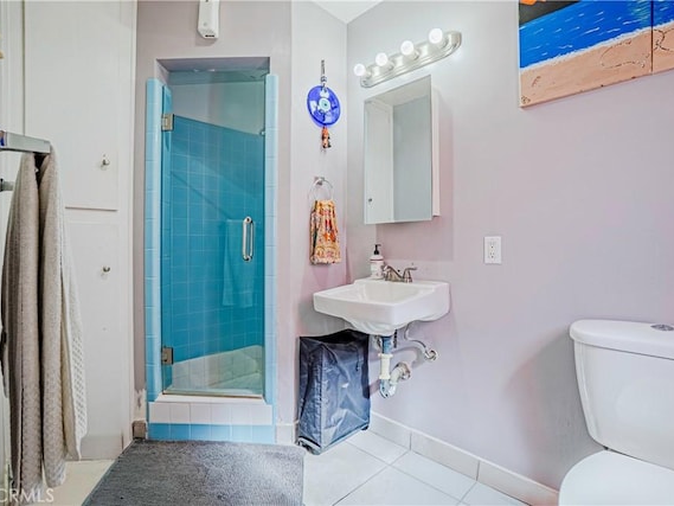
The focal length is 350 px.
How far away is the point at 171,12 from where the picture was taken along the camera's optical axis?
1.89 meters

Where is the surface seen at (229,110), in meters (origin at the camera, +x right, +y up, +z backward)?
(-0.74, 0.98, -2.44)

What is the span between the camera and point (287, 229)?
1904mm

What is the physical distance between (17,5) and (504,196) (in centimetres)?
226

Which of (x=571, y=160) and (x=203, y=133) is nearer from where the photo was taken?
(x=571, y=160)

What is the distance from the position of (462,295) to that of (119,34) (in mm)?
2153

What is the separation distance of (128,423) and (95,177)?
1273 mm

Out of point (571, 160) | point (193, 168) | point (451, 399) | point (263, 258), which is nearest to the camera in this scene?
point (571, 160)

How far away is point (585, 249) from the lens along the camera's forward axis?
4.16 feet

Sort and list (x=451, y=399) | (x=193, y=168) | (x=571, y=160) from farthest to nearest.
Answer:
1. (x=193, y=168)
2. (x=451, y=399)
3. (x=571, y=160)

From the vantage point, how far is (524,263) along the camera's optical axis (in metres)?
1.43

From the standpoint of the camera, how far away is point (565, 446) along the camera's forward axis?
1.31m

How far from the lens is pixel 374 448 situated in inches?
72.6

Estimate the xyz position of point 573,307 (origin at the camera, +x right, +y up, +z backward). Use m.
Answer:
(0.89, -0.20, -1.30)

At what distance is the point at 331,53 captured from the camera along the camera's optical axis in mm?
2087

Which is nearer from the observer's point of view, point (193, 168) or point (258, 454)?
point (258, 454)

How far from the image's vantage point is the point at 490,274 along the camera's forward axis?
153 cm

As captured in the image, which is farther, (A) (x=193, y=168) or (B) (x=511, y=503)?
(A) (x=193, y=168)

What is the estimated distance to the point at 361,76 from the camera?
2026 mm

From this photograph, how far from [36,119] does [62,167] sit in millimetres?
224

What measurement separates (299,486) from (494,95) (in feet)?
6.28

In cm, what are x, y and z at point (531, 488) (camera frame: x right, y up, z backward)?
(78, -95, -139)

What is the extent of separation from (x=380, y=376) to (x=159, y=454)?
118 centimetres
